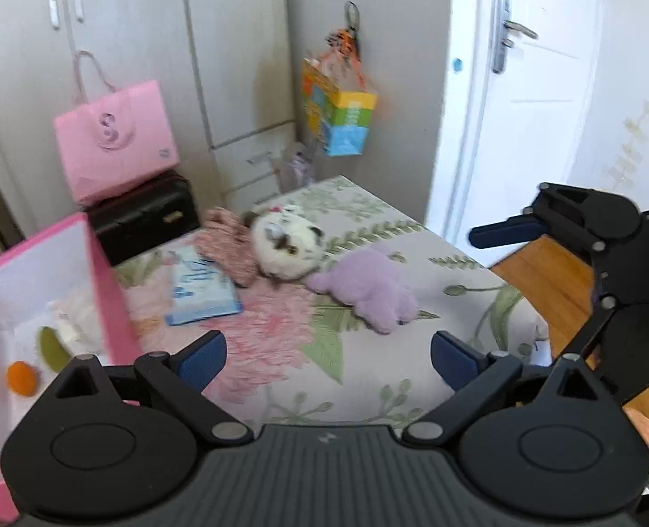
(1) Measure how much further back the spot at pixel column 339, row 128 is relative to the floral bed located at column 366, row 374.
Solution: 526 millimetres
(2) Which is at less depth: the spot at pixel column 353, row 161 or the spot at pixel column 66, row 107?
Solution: the spot at pixel column 66, row 107
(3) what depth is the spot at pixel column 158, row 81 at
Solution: 789 millimetres
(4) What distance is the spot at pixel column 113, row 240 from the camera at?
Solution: 744 millimetres
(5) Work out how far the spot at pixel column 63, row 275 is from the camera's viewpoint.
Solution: 330 millimetres
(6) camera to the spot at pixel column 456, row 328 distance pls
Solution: 329 millimetres
